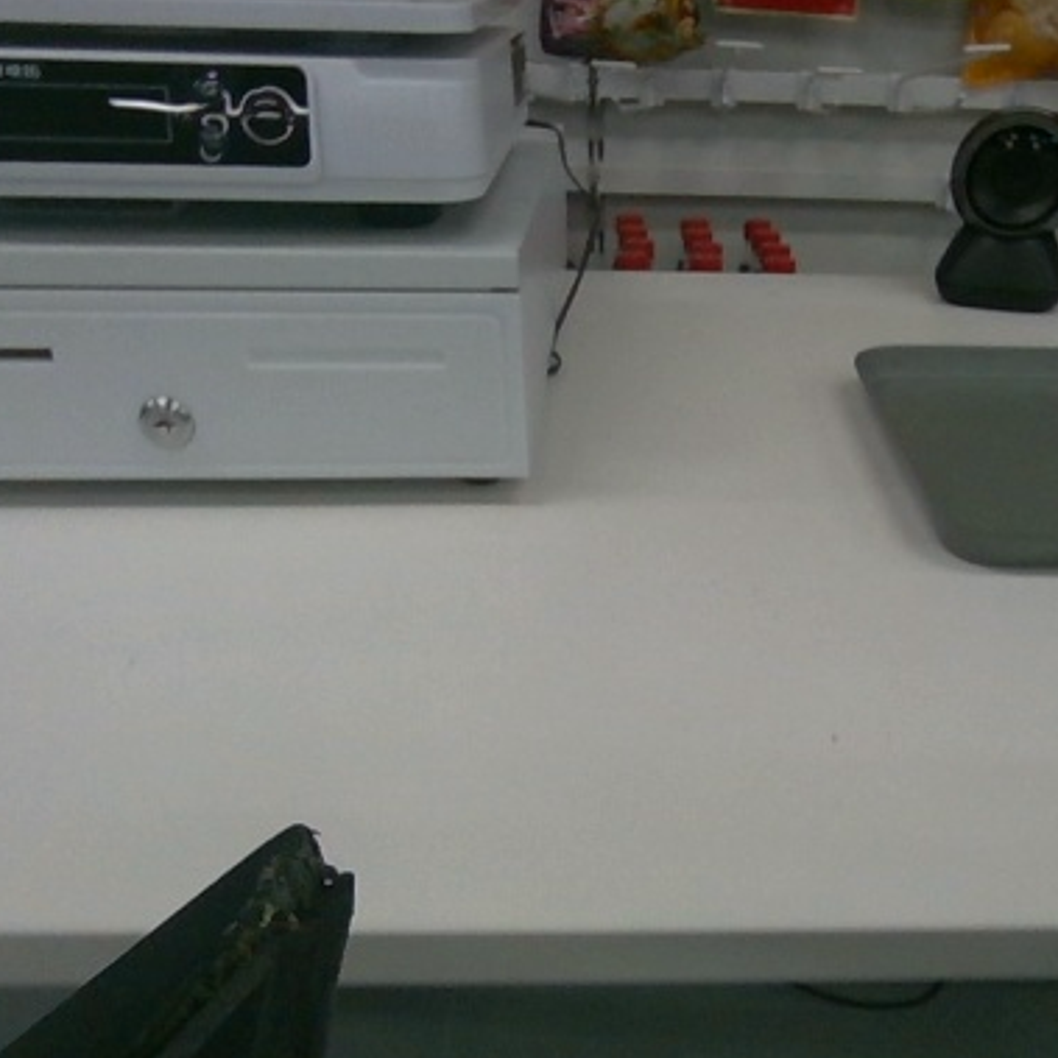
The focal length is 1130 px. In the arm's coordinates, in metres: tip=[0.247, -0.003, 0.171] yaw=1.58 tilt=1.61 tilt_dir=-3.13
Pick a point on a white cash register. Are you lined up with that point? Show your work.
White cash register: pixel (163, 233)
Where the gripper would land if lowered straight down: below the picture
Error right in the picture: about -0.218 m
Error up in the picture: about 0.384 m
Picture right, in the arm's axes = (cos(yaw), sin(yaw)) = (cos(1.58), sin(1.58)) = (-0.009, 1.000)
Picture up, in the arm's axes = (-sin(yaw), cos(yaw)) = (-1.000, -0.009)
Move = error right * picture right + error up * picture up = -0.218 * (-0.009, 1.000) + 0.384 * (-1.000, -0.009) = (-0.382, -0.221) m
Goal = tip + move = (0.247, -0.003) + (-0.382, -0.221) = (-0.135, -0.224) m
Length of the move = sqrt((-0.382)^2 + (-0.221)^2) = 0.441 m
Lined up (within 0.02 m)? 0.441 >= 0.02, so no
